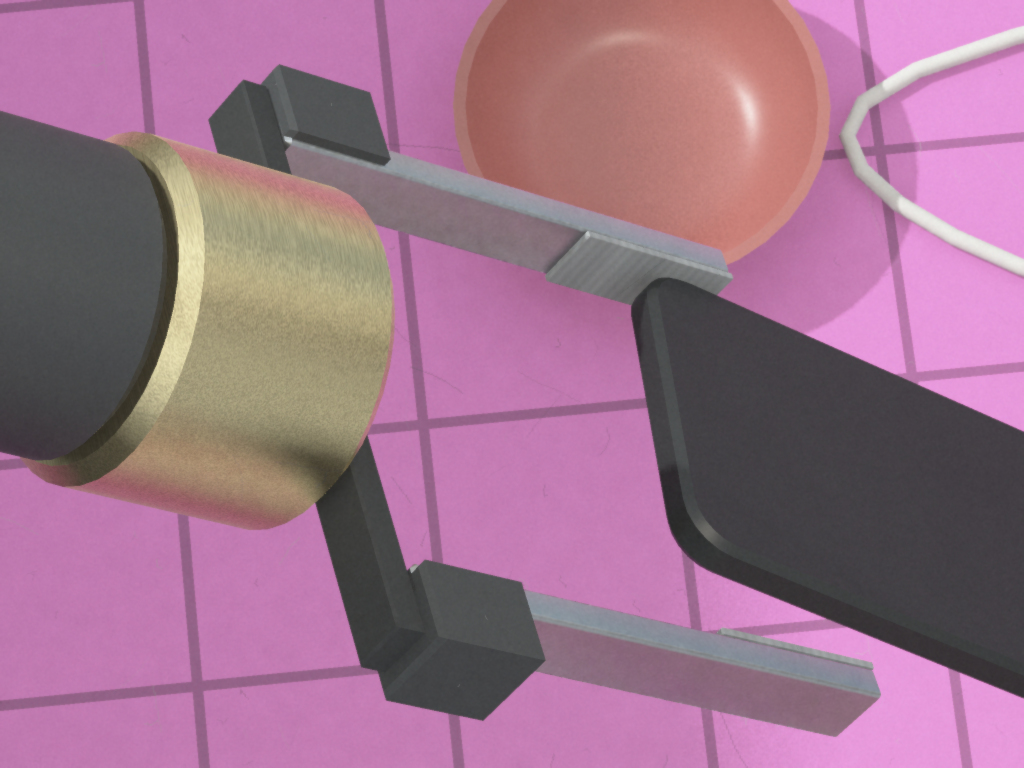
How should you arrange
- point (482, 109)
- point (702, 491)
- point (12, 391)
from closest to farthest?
1. point (12, 391)
2. point (702, 491)
3. point (482, 109)

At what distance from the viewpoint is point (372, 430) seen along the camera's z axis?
108.0cm

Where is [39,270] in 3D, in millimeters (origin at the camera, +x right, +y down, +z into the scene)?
(-74, -18, 706)

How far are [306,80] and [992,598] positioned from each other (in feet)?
0.535

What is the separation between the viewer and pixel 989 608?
84.5 cm

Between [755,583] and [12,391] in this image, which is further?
[755,583]

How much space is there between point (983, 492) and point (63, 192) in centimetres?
23.1

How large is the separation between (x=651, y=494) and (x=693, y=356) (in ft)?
0.791

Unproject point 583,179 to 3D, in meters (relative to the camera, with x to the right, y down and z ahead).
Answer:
(0.017, -0.050, 1.098)

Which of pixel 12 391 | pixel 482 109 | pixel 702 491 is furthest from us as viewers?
pixel 482 109

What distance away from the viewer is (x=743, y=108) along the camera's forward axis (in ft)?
3.618

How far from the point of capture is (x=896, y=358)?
1088mm

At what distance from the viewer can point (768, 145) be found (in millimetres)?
1096

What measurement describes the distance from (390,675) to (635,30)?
39.7 centimetres

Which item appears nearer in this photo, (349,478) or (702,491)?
(349,478)

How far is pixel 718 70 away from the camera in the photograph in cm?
110.6

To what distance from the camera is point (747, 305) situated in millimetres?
1092

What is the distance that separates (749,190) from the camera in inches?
43.05

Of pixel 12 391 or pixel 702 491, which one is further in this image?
pixel 702 491

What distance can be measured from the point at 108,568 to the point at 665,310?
265 millimetres

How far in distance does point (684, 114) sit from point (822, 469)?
27.7 centimetres

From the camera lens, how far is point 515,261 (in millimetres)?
839

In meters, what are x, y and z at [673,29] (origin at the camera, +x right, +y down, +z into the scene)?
(0.040, -0.087, 1.109)
